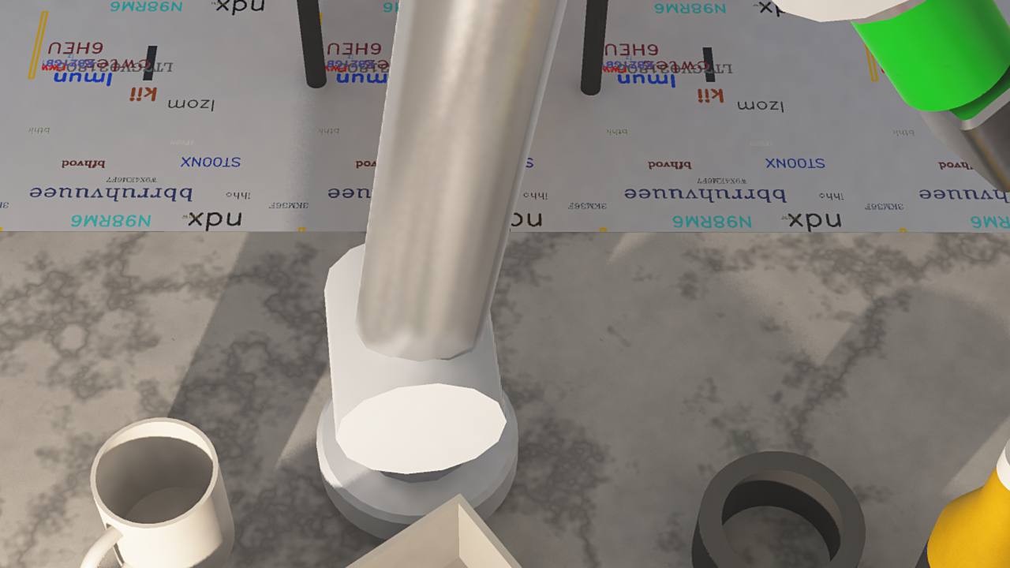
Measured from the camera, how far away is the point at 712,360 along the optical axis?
46.29 inches

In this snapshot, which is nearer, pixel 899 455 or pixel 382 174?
pixel 382 174

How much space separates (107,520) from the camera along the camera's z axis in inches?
39.75

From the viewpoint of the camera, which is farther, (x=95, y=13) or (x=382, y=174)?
(x=95, y=13)

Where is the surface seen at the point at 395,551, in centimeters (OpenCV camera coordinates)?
(-6.6, 16.1, 101.2)

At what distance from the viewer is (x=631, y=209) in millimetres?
2196

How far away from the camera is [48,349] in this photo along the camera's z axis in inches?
46.22

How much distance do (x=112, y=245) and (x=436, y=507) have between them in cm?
34.0

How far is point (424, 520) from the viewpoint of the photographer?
39.95 inches

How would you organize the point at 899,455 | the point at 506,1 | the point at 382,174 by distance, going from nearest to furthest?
1. the point at 506,1
2. the point at 382,174
3. the point at 899,455

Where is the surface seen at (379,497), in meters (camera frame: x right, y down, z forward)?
(-0.080, 0.136, 1.069)

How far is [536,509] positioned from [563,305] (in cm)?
16.6

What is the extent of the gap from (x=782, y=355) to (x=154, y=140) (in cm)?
129.1

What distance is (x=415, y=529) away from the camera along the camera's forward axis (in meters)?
1.011

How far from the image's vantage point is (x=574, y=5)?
2.417 meters

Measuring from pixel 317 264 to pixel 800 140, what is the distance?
1.193 m

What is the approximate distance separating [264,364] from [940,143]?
1361 millimetres

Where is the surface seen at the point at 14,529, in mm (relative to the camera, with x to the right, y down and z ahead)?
(-319, 160, 1091)

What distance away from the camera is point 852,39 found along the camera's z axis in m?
2.384

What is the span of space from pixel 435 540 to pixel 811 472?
24.4cm

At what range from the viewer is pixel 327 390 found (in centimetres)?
115.7

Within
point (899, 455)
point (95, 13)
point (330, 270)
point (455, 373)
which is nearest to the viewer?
point (455, 373)

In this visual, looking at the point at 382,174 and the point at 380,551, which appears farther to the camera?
the point at 380,551
